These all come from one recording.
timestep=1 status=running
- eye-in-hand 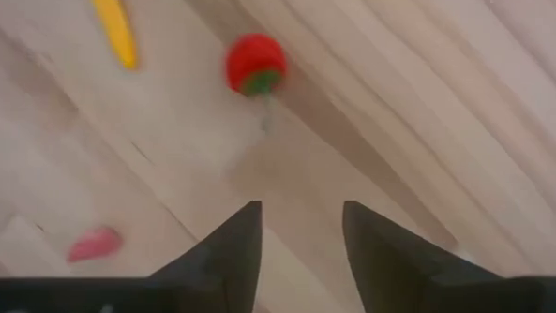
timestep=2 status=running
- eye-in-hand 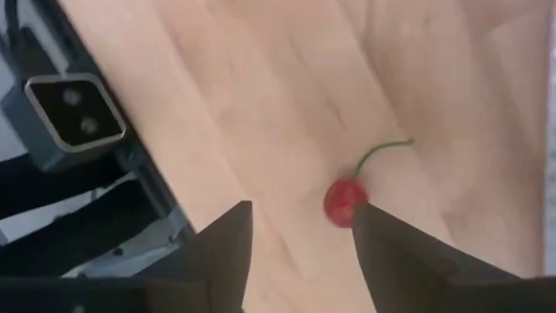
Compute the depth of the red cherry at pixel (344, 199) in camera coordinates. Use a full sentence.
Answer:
The distance from the camera to the red cherry at pixel (344, 199) is 6.4 inches.
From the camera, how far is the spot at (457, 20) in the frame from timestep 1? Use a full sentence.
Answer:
From where the picture was taken, the spot at (457, 20) in the frame from timestep 1 is about 8.0 inches away.
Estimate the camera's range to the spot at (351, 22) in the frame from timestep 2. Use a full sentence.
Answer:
From the look of it, the spot at (351, 22) in the frame from timestep 2 is 6.0 inches from the camera.
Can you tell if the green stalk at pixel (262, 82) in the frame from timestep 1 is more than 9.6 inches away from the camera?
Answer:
no
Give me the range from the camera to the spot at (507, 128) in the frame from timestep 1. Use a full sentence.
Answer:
The spot at (507, 128) in the frame from timestep 1 appears at a camera distance of 8.2 inches.
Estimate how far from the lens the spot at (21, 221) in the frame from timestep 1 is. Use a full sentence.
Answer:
The spot at (21, 221) in the frame from timestep 1 appears at a camera distance of 9.2 inches.
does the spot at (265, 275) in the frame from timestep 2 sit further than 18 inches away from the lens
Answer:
no
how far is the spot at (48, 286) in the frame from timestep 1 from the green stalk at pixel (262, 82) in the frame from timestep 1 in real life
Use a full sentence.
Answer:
A string stretched from the green stalk at pixel (262, 82) in the frame from timestep 1 to the spot at (48, 286) in the frame from timestep 1 would measure 6.3 inches.
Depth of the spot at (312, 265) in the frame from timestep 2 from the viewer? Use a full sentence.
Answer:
The range from the camera to the spot at (312, 265) in the frame from timestep 2 is 7.8 inches.
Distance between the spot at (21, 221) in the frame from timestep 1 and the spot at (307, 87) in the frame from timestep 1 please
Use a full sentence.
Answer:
The spot at (21, 221) in the frame from timestep 1 and the spot at (307, 87) in the frame from timestep 1 are 9.6 inches apart.
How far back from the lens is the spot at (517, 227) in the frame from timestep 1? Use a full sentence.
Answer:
The spot at (517, 227) in the frame from timestep 1 is at a depth of 8.4 inches.
